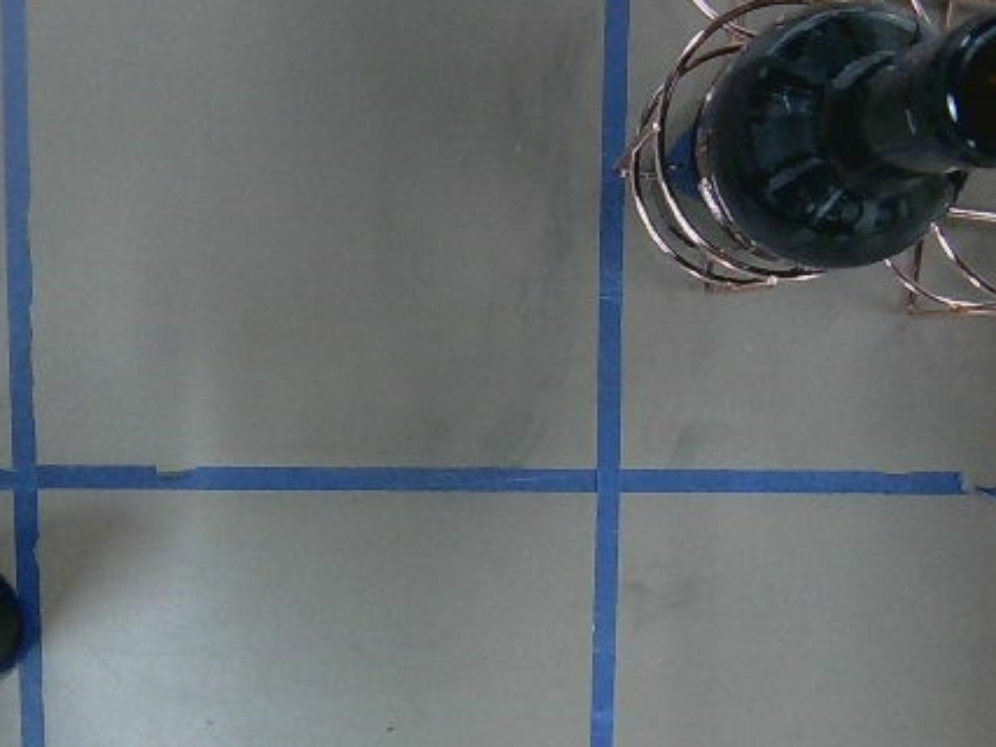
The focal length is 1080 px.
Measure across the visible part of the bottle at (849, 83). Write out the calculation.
True size ≈ 6.6 cm
Endpoints: (797, 14), (946, 212)
Apparent size = √((946 − 797)² + (212 − 14)²) = 248 px
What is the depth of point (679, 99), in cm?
44.4
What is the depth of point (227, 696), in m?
0.464
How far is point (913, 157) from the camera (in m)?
0.224
